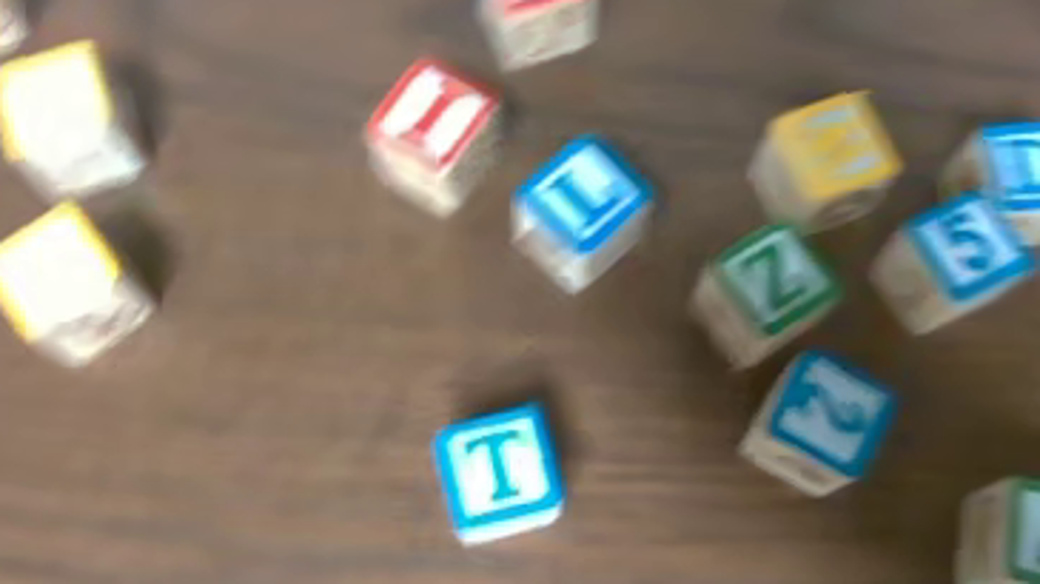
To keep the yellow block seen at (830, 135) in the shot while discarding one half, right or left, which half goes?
Left
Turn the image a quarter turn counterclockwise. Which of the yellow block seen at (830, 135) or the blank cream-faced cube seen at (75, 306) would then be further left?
The yellow block
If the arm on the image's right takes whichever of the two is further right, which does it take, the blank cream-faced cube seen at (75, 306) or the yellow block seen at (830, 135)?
The yellow block
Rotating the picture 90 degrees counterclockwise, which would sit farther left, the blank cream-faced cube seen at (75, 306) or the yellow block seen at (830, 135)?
The yellow block
